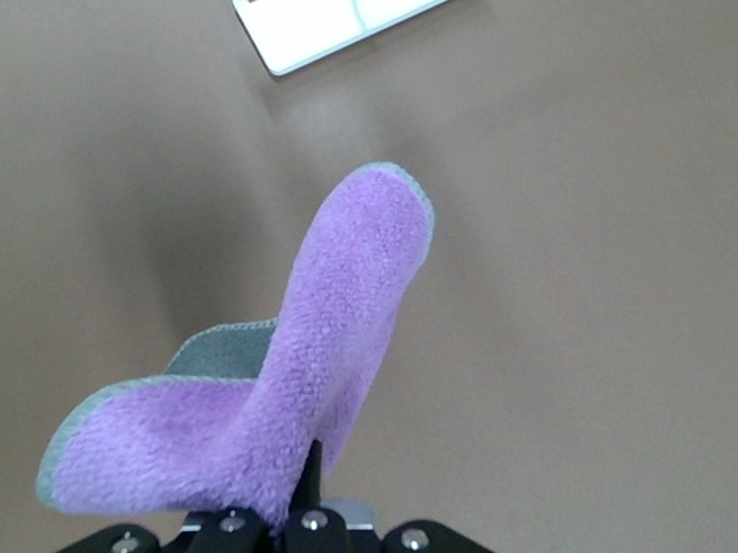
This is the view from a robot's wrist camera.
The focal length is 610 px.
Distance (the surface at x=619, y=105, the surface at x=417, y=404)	34.4 cm.
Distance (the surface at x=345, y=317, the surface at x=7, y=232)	51.9 cm.
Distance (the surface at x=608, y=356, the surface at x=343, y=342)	42.6 cm.
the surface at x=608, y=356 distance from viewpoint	52.6 cm.
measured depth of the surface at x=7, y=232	55.0 cm.
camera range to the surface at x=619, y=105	58.6 cm.
